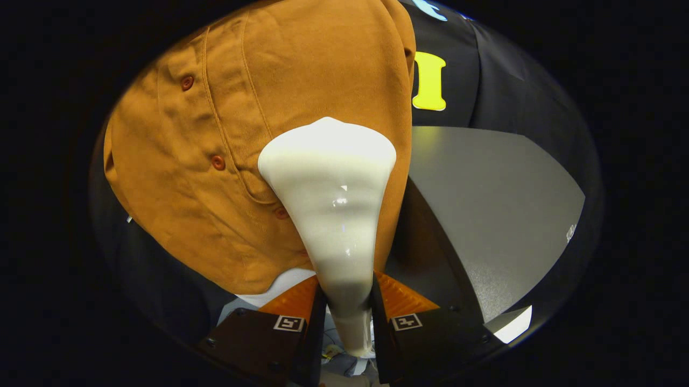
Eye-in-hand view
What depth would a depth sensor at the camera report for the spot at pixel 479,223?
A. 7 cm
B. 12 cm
B
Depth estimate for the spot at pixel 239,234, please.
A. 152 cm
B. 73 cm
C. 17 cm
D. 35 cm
C
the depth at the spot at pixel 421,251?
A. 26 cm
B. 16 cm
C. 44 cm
B
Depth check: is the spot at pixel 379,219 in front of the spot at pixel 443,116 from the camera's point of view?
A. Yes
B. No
A
